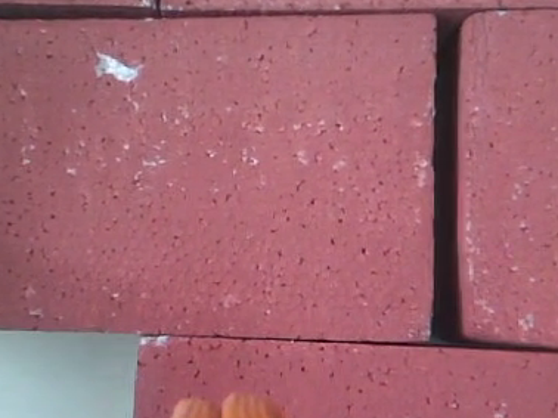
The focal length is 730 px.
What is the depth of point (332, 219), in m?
0.26
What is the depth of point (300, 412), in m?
0.25
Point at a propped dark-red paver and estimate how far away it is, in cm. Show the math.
Position in the image: (211, 177)
Endpoints: (112, 330), (119, 21)
Size in pixels = sqrt((119 - 112)^2 + (330 - 21)^2) = 309 px
True size ≈ 11.6 cm
Depth = focal length * true size / size in pixels = 730 * 11.6 / 309 = 27.4 cm
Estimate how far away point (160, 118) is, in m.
0.27
